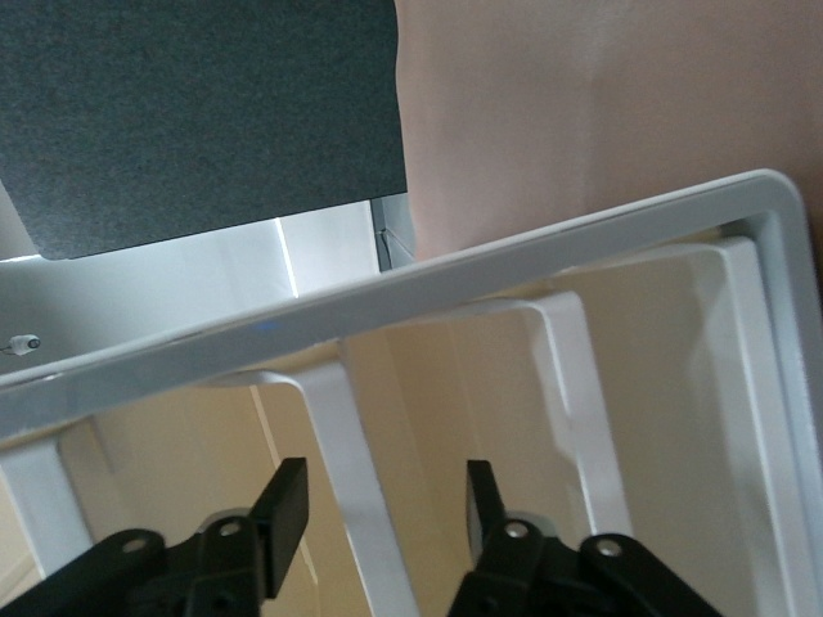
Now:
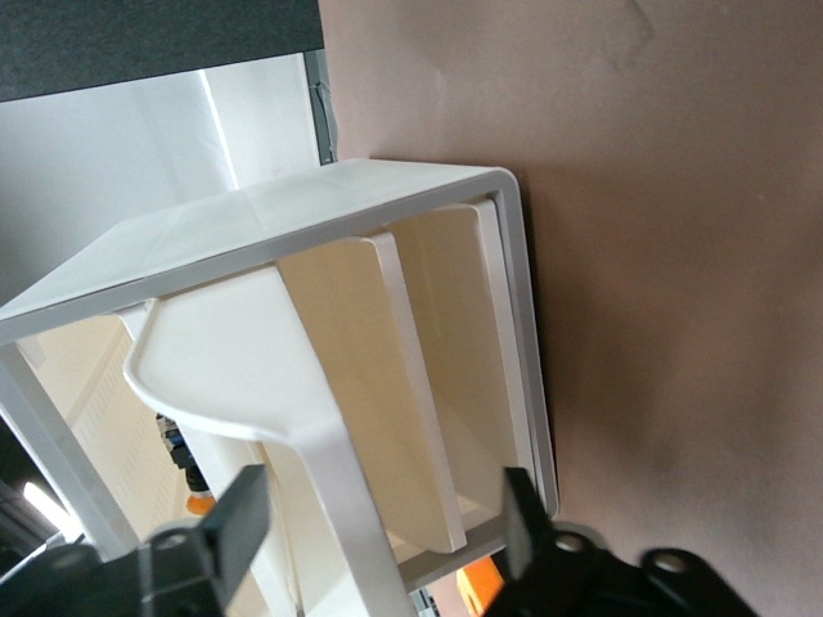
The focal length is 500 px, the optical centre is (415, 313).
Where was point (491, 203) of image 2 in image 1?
[747, 241]
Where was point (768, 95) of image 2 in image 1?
out of view
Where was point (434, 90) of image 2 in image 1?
[571, 127]
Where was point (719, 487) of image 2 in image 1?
out of view
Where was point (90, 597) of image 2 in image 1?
on the gripper
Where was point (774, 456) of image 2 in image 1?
out of view
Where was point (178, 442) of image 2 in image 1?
out of view
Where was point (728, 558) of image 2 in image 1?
out of view
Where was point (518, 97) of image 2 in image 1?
[787, 51]
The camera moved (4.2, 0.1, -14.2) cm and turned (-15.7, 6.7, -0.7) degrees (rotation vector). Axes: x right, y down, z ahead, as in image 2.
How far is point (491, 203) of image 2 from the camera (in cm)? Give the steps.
In image 1: (747, 241)
Lens distortion: small
Corrected for the turn = (747, 241) rotated by (15.7, -6.7, 0.7) degrees = (691, 106)
Parallax in x = 691 - 491 = 200 px
Pixels from centre = 691 - 415 = 276 px
Depth = (focal length * move right - pixels from centre * move ahead) / parallax = (500 * 4.2 - 276 * (-14.2)) / 200 = (2100 - (-3919.2)) / 200 = 6019.2 / 200 = 30.1 cm
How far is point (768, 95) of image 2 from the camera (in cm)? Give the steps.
In image 1: out of view, so can't triangulate
Estimated depth ≈ 15.7 cm
